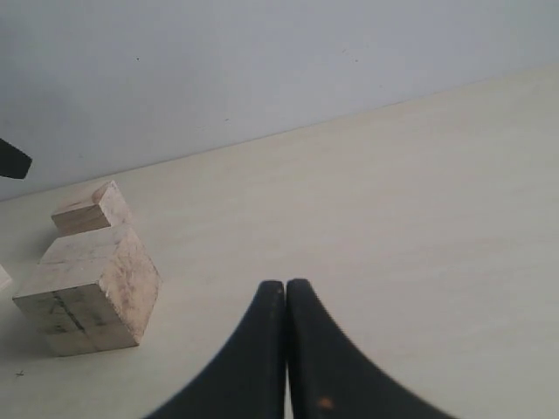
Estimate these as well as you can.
farther from camera: point <513, 175> than point <521, 372>? -> yes
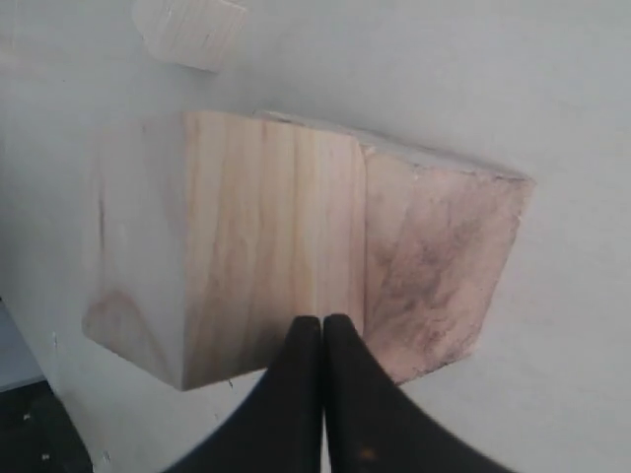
farther from camera: point <584, 249> than point <125, 37>? -> no
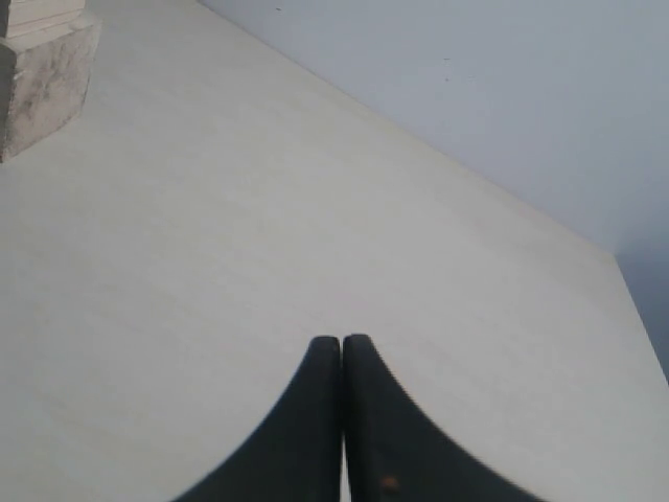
farther from camera: point <419, 145> than point <523, 26>? -> yes
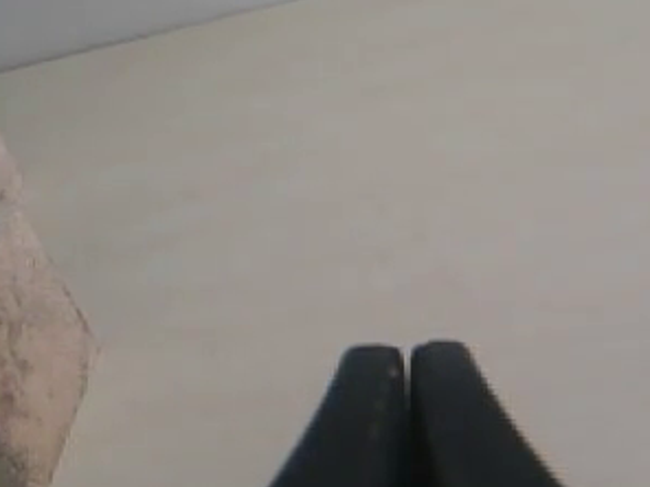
farther from camera: point <249, 420> than point <341, 60>? -> no
